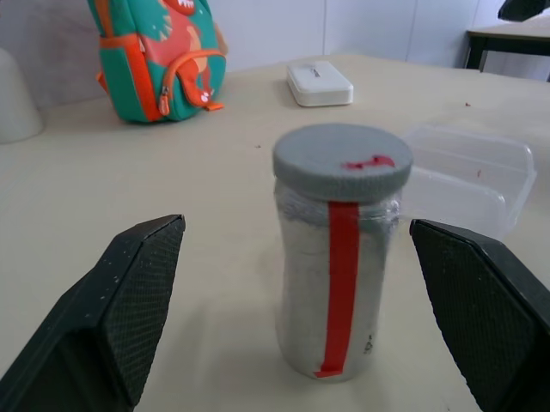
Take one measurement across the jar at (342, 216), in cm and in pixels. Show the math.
True size: about 11.2 cm
Edge pixels: (342, 124), (342, 380)
Size in pixels = 380 - 124 = 256 px
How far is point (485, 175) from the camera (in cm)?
31.1
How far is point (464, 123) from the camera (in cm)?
44.4
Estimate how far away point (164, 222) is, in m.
0.090
